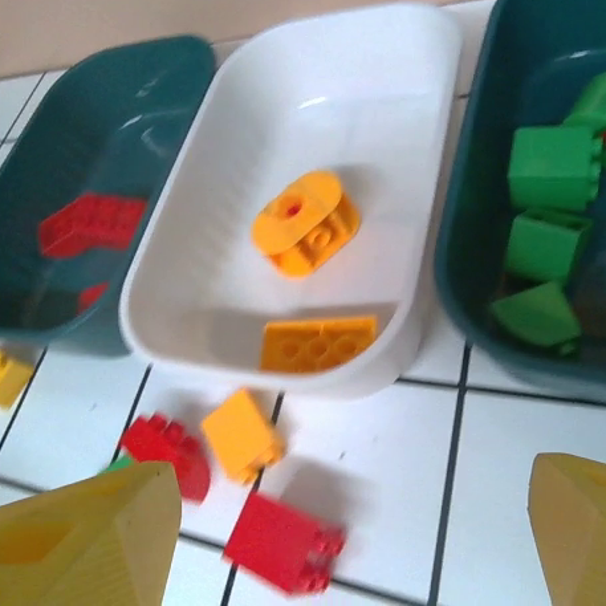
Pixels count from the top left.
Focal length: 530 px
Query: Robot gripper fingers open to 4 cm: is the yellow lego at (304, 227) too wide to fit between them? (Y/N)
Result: Y
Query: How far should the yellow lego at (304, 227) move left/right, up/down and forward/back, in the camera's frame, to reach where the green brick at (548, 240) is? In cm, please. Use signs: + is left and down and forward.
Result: [-12, 1, -5]
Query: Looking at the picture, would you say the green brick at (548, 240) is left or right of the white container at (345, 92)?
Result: right
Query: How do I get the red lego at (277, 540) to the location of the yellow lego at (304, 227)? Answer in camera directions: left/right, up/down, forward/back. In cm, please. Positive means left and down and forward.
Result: [-1, -15, 7]
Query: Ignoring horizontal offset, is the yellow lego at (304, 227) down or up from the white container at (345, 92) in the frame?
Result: down
